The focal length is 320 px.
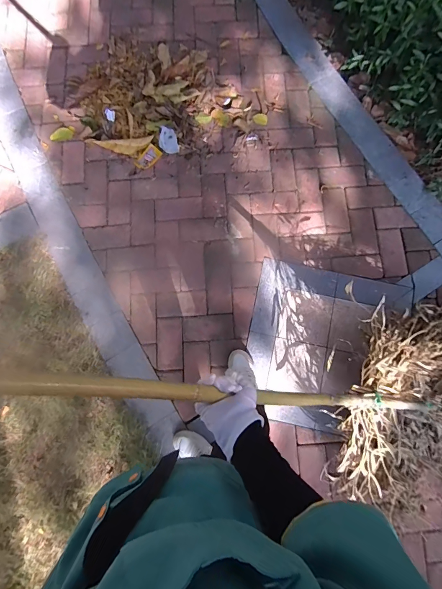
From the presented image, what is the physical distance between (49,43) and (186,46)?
0.666 metres

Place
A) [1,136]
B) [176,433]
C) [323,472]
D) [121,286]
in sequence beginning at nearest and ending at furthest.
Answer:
[323,472]
[176,433]
[121,286]
[1,136]

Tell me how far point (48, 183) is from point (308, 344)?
127.2 cm

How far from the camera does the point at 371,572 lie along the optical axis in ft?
0.846

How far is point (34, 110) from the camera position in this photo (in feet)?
4.755

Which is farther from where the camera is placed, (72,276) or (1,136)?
(1,136)

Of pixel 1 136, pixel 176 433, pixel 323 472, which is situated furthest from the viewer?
pixel 1 136

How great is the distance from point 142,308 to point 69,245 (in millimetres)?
409

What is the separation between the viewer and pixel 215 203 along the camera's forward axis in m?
1.350

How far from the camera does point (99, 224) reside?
1.343 m

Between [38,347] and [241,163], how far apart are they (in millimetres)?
1109

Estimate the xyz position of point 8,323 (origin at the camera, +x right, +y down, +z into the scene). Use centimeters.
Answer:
(-82.7, 11.5, 126.5)

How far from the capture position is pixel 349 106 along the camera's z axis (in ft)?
4.834

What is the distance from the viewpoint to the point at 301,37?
5.069ft

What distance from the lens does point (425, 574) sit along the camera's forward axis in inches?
43.67

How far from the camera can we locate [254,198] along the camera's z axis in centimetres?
135.5

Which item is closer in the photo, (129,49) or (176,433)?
(176,433)

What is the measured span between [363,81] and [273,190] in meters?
0.667

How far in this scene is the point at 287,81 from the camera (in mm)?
1486

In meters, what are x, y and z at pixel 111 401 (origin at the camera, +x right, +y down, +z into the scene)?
(-0.399, 0.393, 1.190)

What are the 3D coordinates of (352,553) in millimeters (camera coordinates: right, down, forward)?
(113, 222, 279)

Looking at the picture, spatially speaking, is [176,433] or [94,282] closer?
[176,433]

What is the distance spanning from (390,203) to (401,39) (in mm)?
596
